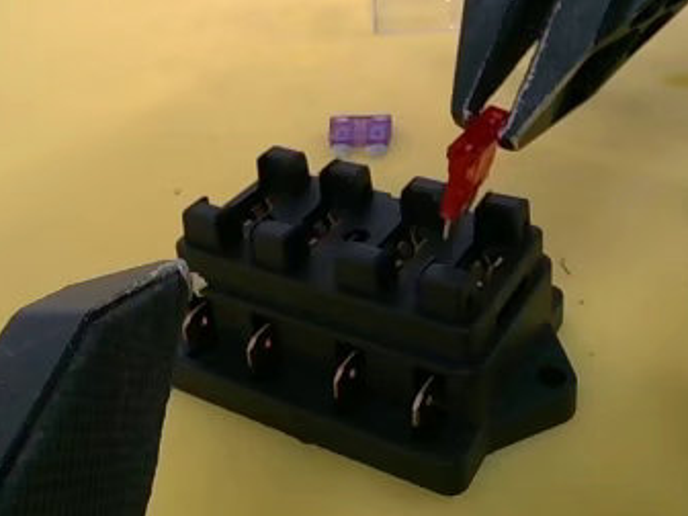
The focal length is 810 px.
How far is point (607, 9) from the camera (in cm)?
11.3
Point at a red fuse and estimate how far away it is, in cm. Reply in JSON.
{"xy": [471, 154], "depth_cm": 13.1}
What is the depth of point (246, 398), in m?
0.150
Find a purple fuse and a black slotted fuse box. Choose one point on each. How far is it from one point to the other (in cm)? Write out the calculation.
Purple fuse: pixel (349, 132), depth ≈ 24.5 cm
Black slotted fuse box: pixel (394, 342), depth ≈ 13.7 cm
Difference across the image ≈ 4.8 cm
Depth difference = 24.5 - 13.7 = 10.8 cm
Straight-line distance = √(difference across the image² + depth difference²) = √(4.8² + 10.8²) = 11.8 cm
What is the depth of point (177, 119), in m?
0.269
